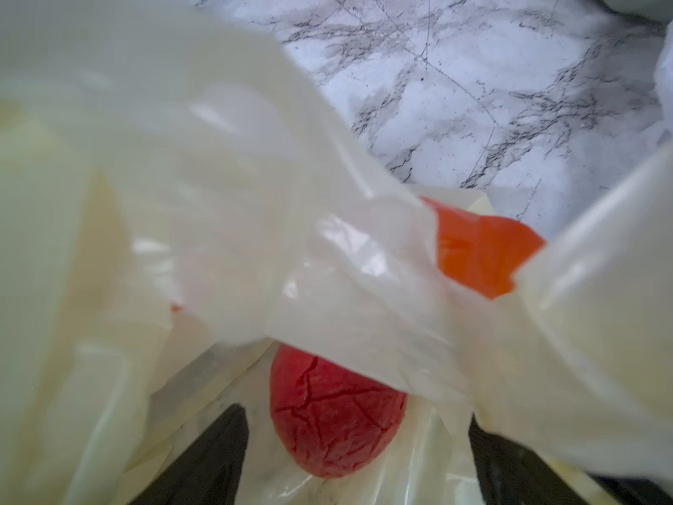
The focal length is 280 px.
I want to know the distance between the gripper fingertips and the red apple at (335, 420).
0.024 m.
